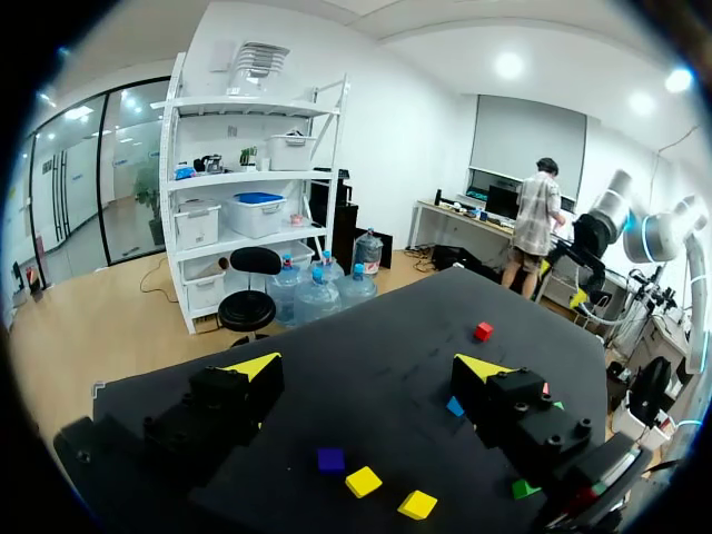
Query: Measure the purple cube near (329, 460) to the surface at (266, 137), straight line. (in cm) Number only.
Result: 188.7
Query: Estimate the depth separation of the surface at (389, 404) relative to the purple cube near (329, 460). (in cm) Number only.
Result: 11.7
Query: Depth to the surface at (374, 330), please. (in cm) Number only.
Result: 48.1
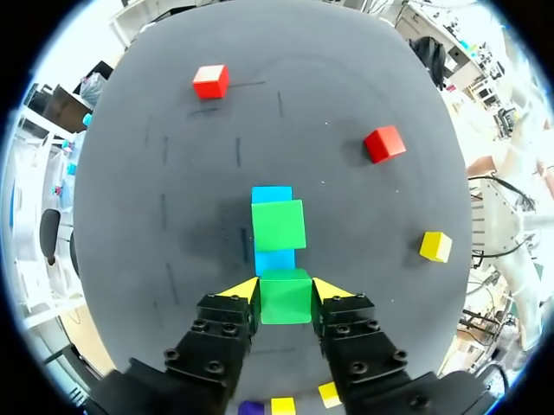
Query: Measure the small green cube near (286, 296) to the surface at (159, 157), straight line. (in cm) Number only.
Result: 18.5
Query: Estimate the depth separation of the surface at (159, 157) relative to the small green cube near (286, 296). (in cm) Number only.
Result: 6.0
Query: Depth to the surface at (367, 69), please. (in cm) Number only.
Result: 19.4
